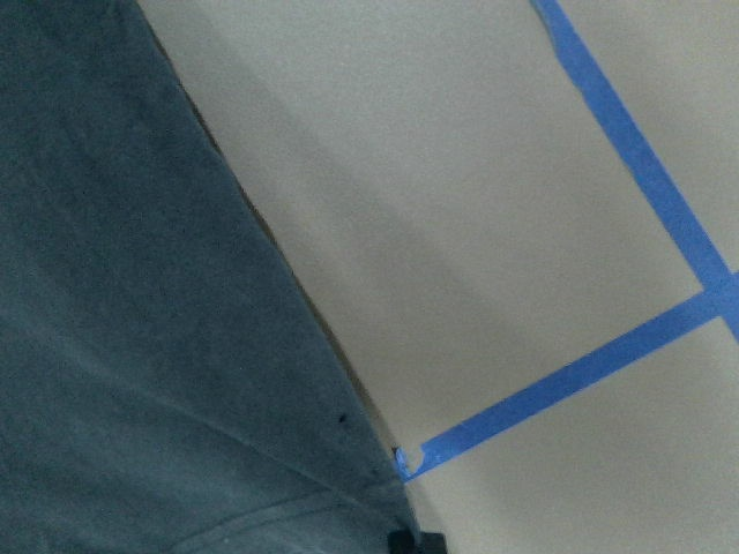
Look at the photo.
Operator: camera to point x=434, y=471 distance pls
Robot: 0.201 m
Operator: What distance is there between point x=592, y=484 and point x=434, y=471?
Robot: 0.056 m
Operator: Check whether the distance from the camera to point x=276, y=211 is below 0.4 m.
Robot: Yes
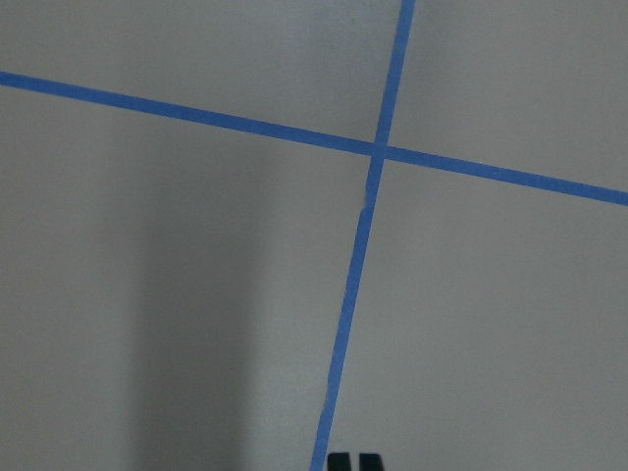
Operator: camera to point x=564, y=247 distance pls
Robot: 0.352 m
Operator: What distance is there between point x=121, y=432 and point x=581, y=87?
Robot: 0.442 m
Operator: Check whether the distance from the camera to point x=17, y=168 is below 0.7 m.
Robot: Yes
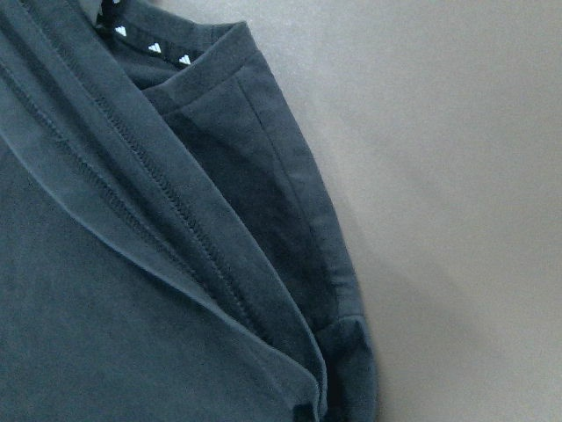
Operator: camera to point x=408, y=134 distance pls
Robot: 0.192 m
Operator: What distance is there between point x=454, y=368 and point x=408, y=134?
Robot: 0.109 m
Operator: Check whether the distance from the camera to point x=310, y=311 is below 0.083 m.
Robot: No
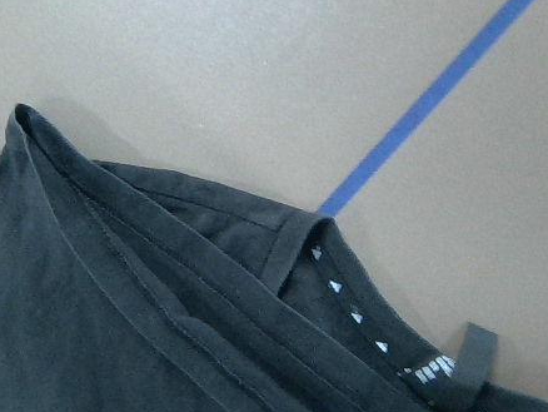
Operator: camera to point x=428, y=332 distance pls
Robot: 0.316 m
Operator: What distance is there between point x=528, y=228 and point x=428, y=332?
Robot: 0.075 m
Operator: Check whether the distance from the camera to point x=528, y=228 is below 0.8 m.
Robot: Yes
